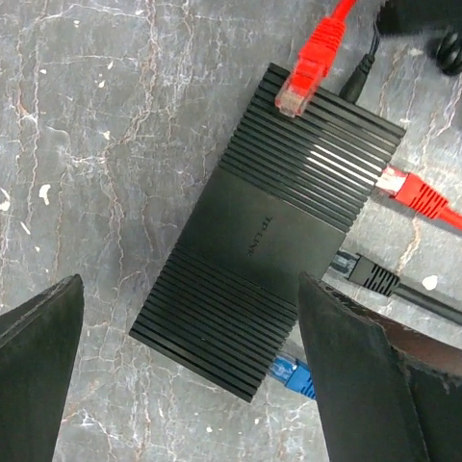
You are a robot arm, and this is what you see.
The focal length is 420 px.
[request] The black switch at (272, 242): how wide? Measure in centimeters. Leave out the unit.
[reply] 6.4
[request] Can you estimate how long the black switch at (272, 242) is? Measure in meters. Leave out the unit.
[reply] 0.136
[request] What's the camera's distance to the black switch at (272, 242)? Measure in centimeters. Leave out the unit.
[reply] 18.5
